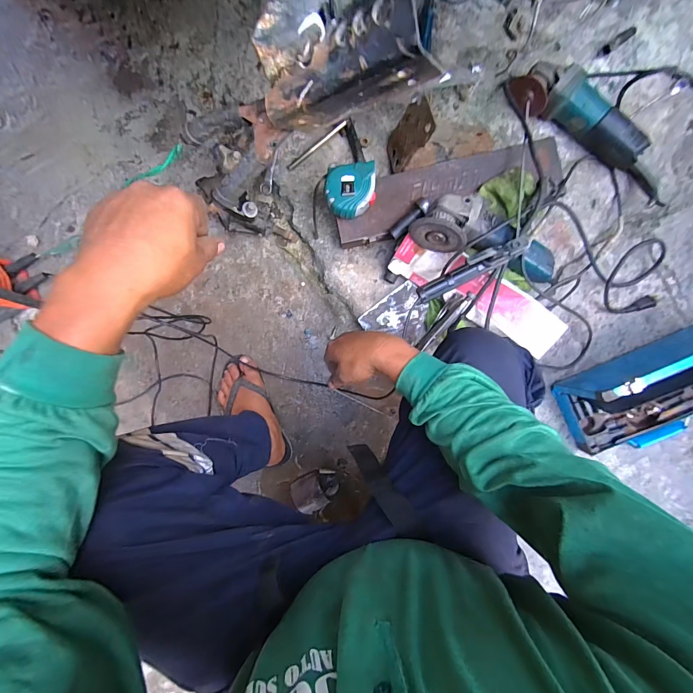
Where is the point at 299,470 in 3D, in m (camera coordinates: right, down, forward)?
(-0.107, 0.282, 0.767)

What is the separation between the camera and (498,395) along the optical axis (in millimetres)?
379

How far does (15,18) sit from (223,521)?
126.3 cm

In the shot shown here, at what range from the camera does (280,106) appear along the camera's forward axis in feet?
0.930

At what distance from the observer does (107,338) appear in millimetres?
232

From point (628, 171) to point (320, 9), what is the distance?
728mm

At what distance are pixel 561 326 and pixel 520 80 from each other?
470 millimetres

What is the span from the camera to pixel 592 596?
0.222 metres

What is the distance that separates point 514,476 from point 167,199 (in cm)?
37.7

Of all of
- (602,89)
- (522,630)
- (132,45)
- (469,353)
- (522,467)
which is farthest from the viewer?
(132,45)

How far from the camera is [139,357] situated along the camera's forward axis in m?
0.775

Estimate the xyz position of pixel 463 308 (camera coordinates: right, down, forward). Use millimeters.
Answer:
(215, -70, 622)

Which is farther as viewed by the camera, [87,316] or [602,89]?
[602,89]

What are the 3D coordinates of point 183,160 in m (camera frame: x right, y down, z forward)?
(-0.369, -0.421, 0.762)

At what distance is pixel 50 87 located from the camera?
0.808 meters

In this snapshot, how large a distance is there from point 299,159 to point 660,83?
0.769 metres

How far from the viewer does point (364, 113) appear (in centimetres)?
70.0

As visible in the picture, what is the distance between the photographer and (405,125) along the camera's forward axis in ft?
2.073

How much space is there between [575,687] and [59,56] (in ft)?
4.346

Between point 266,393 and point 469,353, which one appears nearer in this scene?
point 469,353

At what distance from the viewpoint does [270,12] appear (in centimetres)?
25.5

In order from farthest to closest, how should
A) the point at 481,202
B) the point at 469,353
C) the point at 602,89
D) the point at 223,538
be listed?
the point at 602,89
the point at 481,202
the point at 469,353
the point at 223,538

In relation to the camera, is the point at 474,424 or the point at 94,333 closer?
the point at 94,333
